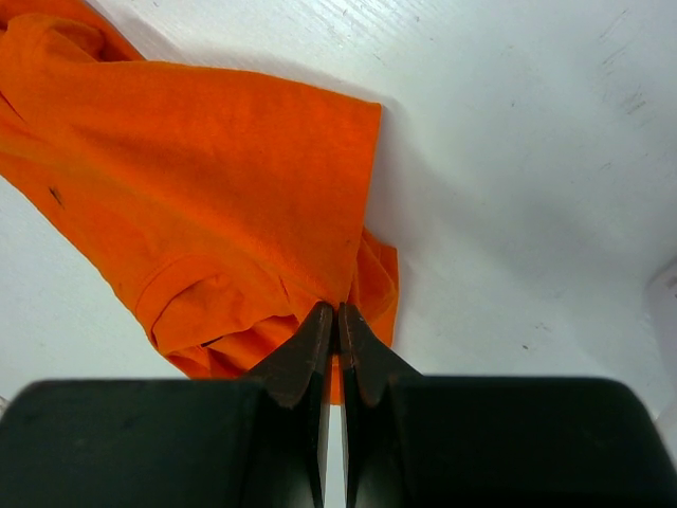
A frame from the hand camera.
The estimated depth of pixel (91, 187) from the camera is 0.24m.
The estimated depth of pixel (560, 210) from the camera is 0.21m.
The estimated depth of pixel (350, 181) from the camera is 0.20m.
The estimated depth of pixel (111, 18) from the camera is 0.21m.
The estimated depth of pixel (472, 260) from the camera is 0.23m.
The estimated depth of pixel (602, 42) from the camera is 0.18m.
